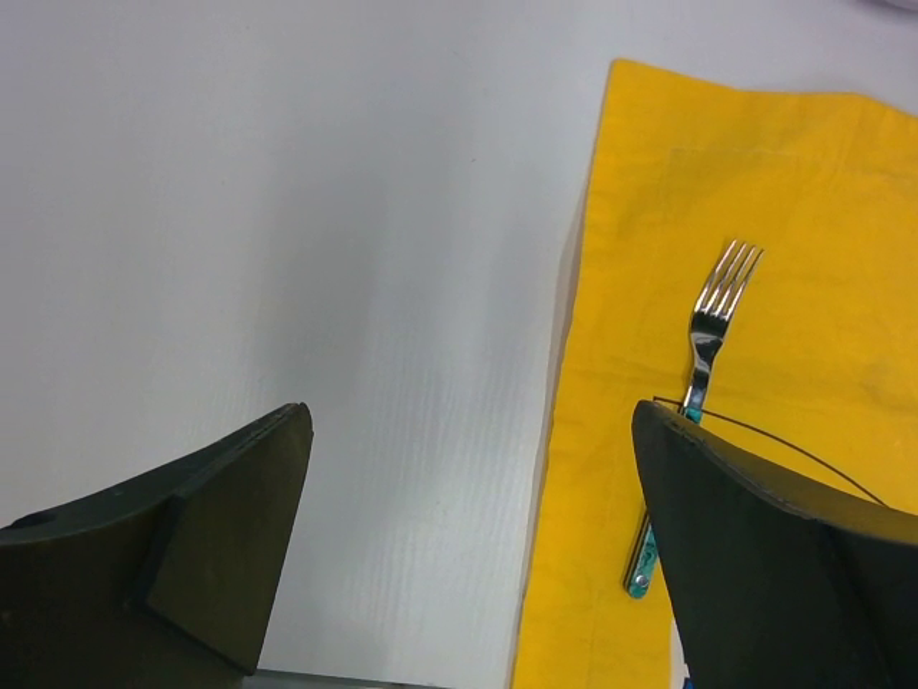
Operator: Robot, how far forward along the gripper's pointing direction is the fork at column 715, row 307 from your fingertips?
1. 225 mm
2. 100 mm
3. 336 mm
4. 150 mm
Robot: 4
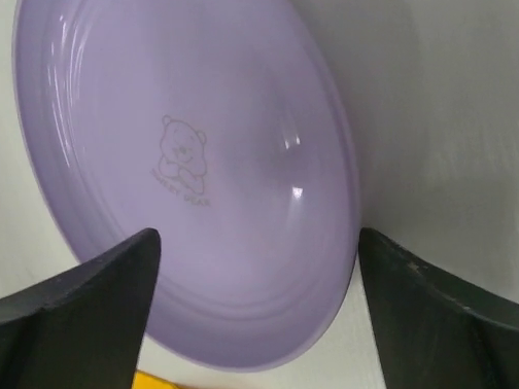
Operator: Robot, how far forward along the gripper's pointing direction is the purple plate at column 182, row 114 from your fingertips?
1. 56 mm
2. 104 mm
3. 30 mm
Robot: 1
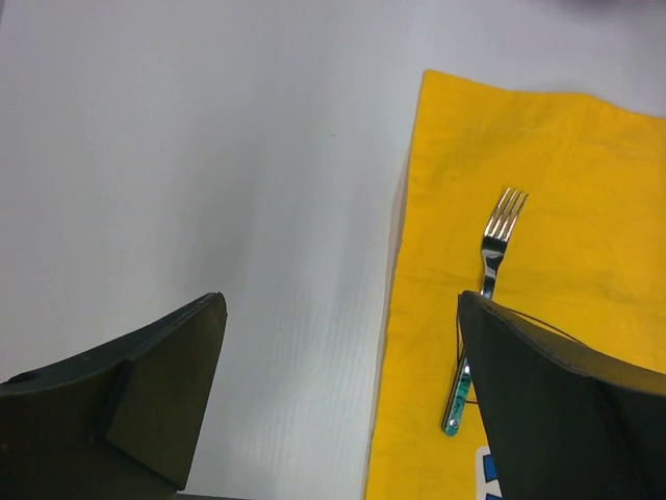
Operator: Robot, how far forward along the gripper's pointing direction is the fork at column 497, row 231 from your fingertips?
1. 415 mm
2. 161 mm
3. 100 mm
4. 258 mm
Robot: 2
